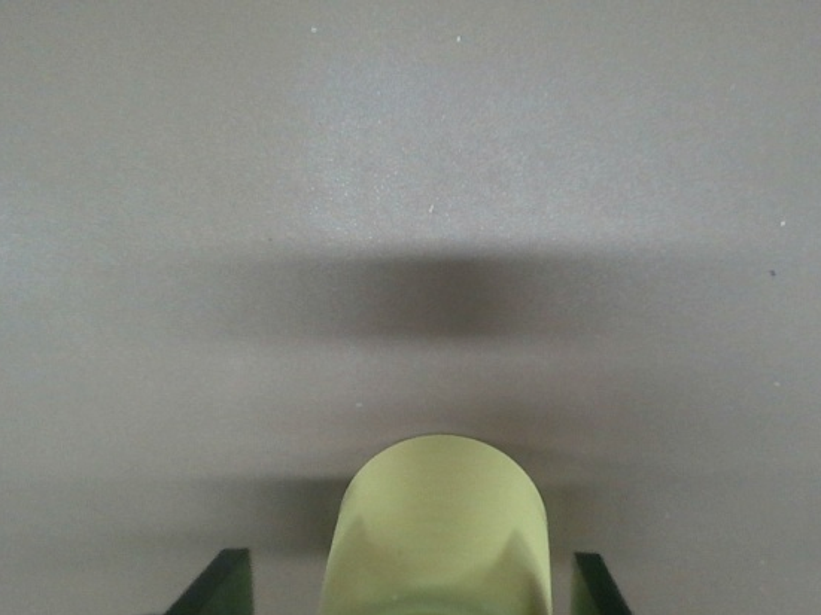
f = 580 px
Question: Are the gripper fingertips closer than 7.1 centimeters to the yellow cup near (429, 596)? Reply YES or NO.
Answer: YES

